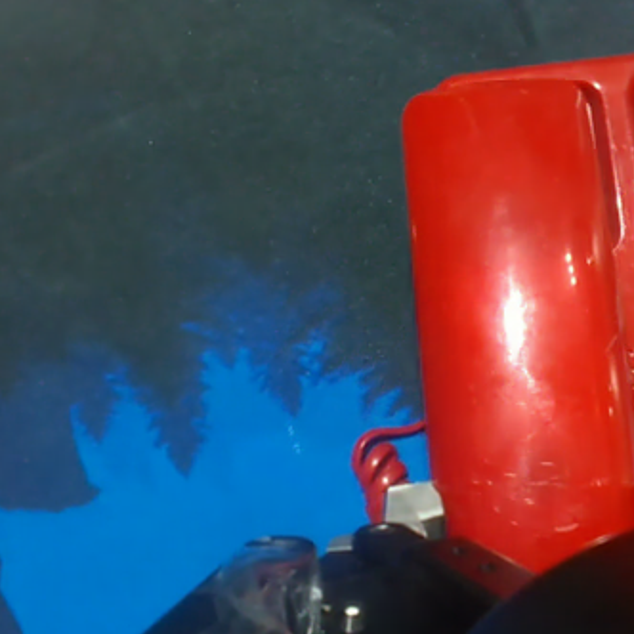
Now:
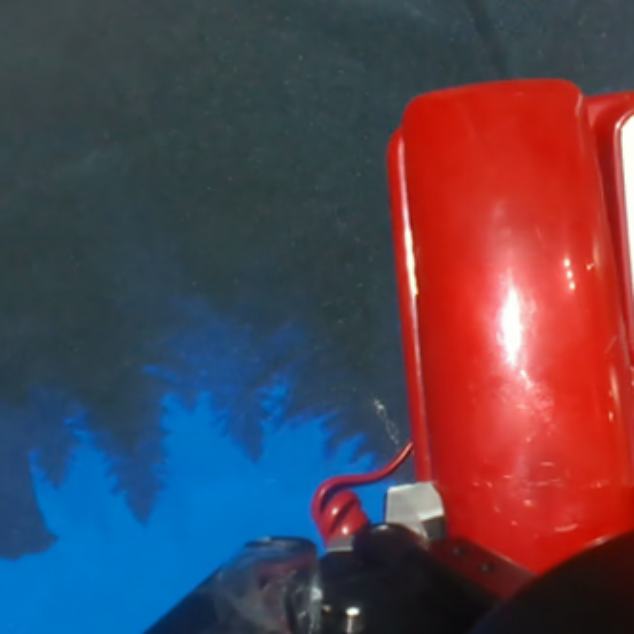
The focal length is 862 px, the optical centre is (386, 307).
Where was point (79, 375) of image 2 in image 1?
[118, 332]
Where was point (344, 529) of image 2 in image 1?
[383, 480]
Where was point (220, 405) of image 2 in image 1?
[258, 361]
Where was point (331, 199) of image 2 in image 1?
[363, 161]
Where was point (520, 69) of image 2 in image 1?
[547, 35]
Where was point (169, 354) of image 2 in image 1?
[206, 312]
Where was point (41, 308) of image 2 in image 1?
[78, 267]
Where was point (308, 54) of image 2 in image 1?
[338, 19]
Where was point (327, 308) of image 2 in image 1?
[361, 267]
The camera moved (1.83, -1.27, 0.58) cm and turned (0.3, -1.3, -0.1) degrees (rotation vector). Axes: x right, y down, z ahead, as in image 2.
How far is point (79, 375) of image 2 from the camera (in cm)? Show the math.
Same point in image 1: (118, 332)
Lens distortion: small
With the camera's turn undone = (118, 332) rotated by (-0.3, 1.3, 0.1) degrees = (139, 336)
Parallax in x = 139 - 79 = 60 px
Pixels from centre = 139 - 386 = -247 px
Depth = (focal length * move right - pixels from centre * move ahead) / parallax = (862 * 1.83 - (-247) * 0.58) / 60 = (1577.46 - (-143.26)) / 60 = 1720.72 / 60 = 28.7 cm
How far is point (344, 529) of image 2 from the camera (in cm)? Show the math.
Same point in image 1: (383, 480)
Lens distortion: small
With the camera's turn undone = (383, 480) rotated by (-0.3, 1.3, 0.1) degrees = (402, 485)
Parallax in x = 402 - 344 = 58 px
Pixels from centre = 402 - 386 = 16 px
Depth = (focal length * move right - pixels from centre * move ahead) / parallax = (862 * 1.83 - 16 * 0.58) / 58 = (1577.46 - 9.28) / 58 = 1568.18 / 58 = 27.0 cm
